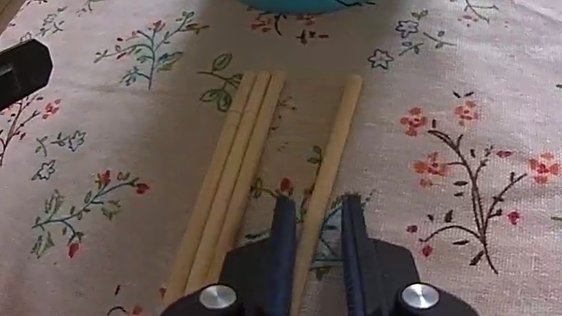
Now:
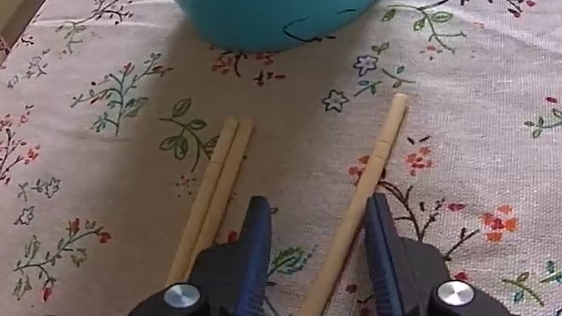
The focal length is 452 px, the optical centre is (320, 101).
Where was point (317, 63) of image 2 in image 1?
[360, 25]
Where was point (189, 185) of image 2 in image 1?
[236, 134]
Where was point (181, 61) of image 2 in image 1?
[217, 19]
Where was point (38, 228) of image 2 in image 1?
[60, 182]
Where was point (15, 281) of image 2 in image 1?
[34, 238]
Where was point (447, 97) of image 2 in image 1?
[487, 59]
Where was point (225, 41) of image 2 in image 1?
[264, 2]
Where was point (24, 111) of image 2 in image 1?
hidden
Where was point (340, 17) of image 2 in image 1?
out of view
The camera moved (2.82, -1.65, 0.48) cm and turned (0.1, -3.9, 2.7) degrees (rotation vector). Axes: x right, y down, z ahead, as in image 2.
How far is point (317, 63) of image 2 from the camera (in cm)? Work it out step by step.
Same point in image 1: (360, 25)
Lens distortion: small
Without the rotation = (360, 25) rotated by (-0.1, 3.9, -2.7) degrees = (388, 23)
Parallax in x = 388 − 317 = 71 px
Pixels from centre = 388 − 320 = 68 px
Depth = (focal length × move right − pixels from centre × move ahead) ÷ parallax = (452 × 2.82 − 68 × 0.48) ÷ 71 = (1274.64 − 32.64) ÷ 71 = 1242 ÷ 71 = 17.5 cm
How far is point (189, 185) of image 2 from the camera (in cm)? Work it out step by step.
Same point in image 1: (236, 134)
Lens distortion: small
Without the rotation = (236, 134) rotated by (-0.1, 3.9, -2.7) degrees = (269, 138)
Parallax in x = 269 − 189 = 80 px
Pixels from centre = 269 − 320 = -51 px
Depth = (focal length × move right − pixels from centre × move ahead) ÷ parallax = (452 × 2.82 − (-51) × 0.48) ÷ 80 = (1274.64 − (-24.48)) ÷ 80 = 1299.12 ÷ 80 = 16.2 cm
